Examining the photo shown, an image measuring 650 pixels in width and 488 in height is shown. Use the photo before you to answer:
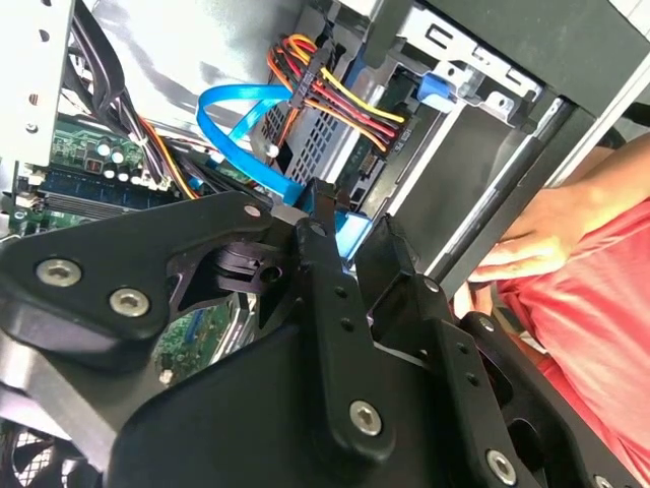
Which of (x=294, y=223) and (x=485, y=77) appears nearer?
(x=294, y=223)

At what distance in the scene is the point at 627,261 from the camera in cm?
58.0

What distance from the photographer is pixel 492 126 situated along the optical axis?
0.232m

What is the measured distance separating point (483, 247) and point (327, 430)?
19.6 cm

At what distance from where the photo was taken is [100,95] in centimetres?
18.2

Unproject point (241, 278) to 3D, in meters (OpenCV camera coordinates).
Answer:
(-0.022, 0.010, 0.107)

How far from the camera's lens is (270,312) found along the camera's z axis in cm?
10.9

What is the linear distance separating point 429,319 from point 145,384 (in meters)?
0.066

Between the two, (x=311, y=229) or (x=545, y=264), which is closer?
(x=311, y=229)

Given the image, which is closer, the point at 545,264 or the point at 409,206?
the point at 409,206

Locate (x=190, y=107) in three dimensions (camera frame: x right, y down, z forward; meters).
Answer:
(-0.100, -0.102, 0.302)

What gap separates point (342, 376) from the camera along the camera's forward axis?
68 mm

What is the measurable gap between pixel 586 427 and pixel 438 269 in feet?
0.500

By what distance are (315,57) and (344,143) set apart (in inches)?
1.79

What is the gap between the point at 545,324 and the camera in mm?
680

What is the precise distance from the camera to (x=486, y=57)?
16.3 centimetres

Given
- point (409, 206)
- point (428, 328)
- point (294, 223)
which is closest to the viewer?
point (428, 328)

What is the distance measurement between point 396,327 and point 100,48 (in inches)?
6.03

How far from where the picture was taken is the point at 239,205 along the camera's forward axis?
108mm

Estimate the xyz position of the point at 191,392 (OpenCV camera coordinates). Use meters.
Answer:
(-0.020, 0.023, 0.062)

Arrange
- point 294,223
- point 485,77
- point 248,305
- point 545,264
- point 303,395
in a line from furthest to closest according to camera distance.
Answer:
point 545,264 > point 248,305 > point 485,77 > point 294,223 > point 303,395

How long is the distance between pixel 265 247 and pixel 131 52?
0.234m

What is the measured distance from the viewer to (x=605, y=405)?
605 mm
